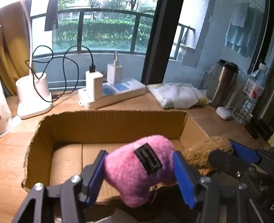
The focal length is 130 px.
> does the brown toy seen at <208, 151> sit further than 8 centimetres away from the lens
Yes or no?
Yes
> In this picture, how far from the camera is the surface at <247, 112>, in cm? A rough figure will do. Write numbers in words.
Thirty-three centimetres
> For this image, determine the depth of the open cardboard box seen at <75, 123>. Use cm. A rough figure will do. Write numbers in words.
Twenty centimetres
